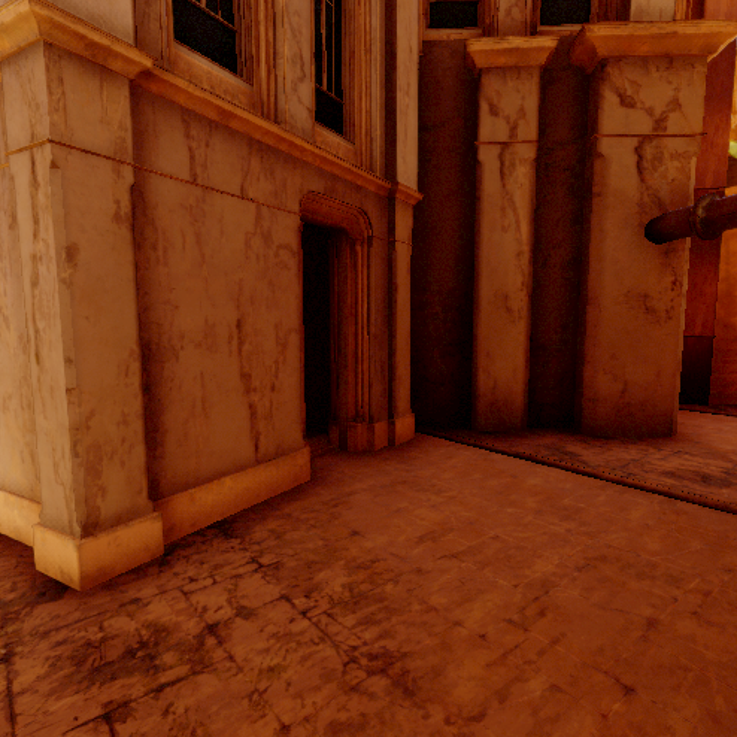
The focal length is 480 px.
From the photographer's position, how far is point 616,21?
8.18 m

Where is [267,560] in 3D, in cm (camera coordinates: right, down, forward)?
(-95, 185, 465)

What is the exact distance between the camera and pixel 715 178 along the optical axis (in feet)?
39.2

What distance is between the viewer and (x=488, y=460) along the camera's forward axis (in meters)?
7.76

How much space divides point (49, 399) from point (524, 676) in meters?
4.30

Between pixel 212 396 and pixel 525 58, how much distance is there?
8.52 meters

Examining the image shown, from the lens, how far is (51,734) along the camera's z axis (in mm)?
2768

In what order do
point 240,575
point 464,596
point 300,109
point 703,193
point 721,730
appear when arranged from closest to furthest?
1. point 721,730
2. point 464,596
3. point 240,575
4. point 300,109
5. point 703,193

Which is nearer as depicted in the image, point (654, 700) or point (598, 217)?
point (654, 700)

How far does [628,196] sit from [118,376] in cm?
905

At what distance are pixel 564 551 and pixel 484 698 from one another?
7.22ft

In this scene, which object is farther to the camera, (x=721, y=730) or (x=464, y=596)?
(x=464, y=596)

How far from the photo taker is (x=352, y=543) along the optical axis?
16.2 ft

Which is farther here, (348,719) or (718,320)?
(718,320)

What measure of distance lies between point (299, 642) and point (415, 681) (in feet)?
2.97

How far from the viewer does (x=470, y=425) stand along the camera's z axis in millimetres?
10064

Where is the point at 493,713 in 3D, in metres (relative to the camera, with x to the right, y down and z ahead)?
(0.74, 2.03, 2.73)

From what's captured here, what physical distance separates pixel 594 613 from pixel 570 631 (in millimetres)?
344

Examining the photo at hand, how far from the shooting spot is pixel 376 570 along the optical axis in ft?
14.4

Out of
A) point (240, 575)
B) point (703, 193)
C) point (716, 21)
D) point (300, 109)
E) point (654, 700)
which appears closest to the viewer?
point (654, 700)

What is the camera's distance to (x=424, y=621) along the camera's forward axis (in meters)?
3.62

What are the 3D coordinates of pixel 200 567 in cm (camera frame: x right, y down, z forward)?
(-154, 186, 456)

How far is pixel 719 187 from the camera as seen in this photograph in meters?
11.9
